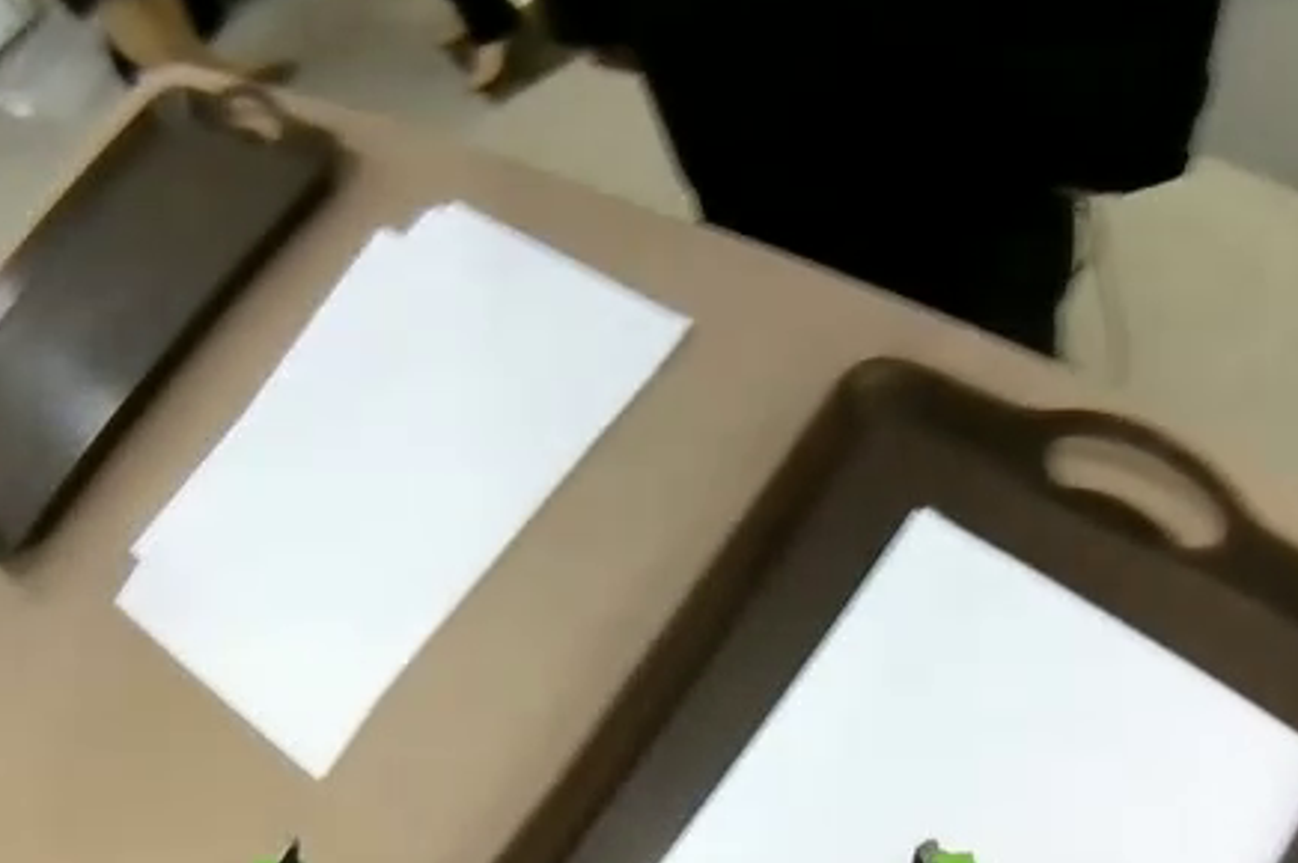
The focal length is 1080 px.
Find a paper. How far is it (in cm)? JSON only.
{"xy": [468, 358], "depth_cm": 60.5}
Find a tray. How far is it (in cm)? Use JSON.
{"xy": [1290, 632], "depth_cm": 39.0}
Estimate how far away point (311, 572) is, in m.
0.579
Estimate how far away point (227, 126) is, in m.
0.806
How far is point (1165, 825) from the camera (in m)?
0.378
